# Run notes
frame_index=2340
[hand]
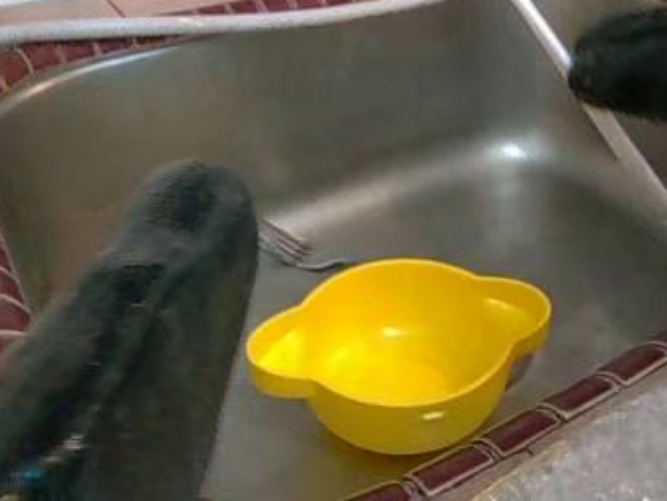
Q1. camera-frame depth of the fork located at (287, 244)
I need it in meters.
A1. 0.500 meters or so.

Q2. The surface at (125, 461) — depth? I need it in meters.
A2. Its depth is about 0.069 meters.

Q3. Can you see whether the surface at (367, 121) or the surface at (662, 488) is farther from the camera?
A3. The surface at (367, 121) is farther.

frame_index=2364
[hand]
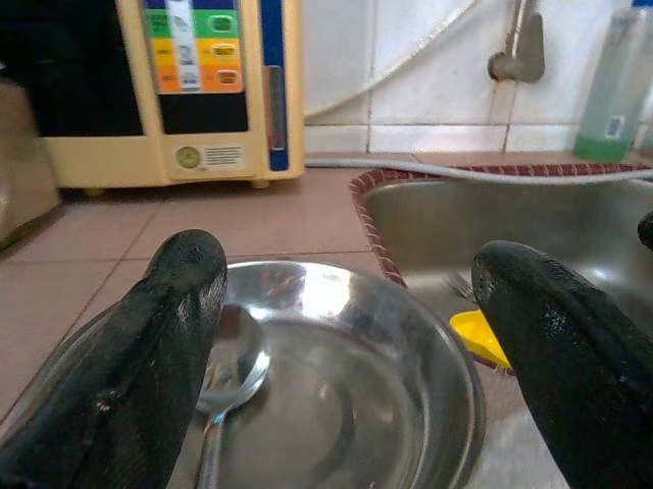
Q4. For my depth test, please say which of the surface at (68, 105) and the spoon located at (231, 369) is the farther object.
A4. The surface at (68, 105) sits farther back.

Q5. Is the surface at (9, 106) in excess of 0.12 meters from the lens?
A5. Yes

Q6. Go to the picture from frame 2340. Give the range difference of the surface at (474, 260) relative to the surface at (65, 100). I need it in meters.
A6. The surface at (474, 260) is farther by 0.099 meters.

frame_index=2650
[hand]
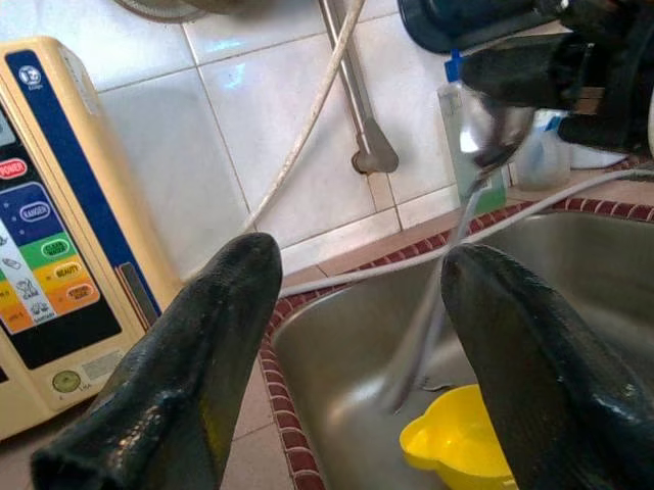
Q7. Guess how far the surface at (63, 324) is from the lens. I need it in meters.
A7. 0.304 meters.

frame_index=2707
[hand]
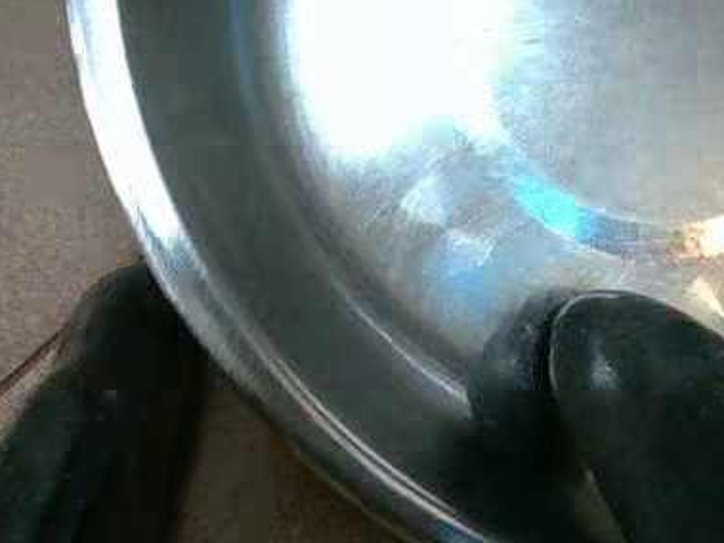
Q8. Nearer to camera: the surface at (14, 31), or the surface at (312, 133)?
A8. The nearer one is the surface at (312, 133).

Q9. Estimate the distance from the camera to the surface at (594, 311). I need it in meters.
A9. It's 0.095 meters away.

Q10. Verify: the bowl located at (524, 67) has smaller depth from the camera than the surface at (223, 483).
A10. No

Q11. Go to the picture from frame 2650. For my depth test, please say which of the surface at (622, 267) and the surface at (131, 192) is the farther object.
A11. Probably the surface at (622, 267).

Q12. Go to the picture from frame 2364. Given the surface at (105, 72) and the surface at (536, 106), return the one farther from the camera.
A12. I'd go with the surface at (536, 106).

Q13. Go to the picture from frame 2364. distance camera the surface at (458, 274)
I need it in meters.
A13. I'd estimate 0.518 meters.

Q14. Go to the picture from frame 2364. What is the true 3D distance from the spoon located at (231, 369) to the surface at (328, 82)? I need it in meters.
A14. That's roughly 0.391 meters.

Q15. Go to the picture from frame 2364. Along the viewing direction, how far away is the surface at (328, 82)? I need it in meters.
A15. Approximately 0.484 meters.

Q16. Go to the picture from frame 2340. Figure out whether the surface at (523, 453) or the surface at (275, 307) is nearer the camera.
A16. The surface at (523, 453) is closest.

